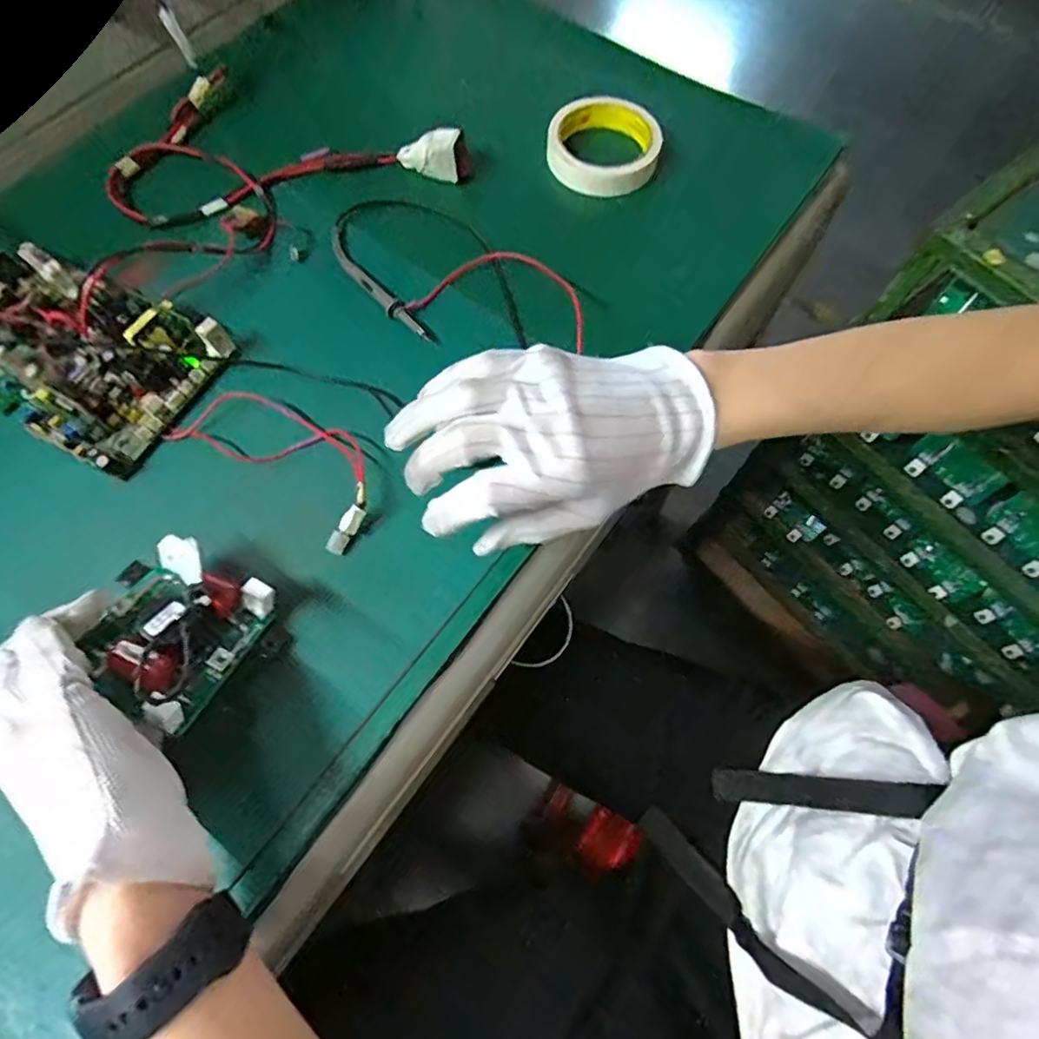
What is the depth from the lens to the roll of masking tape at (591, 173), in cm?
50.8
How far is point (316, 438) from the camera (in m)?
0.385
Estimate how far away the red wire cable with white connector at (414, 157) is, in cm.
48.7
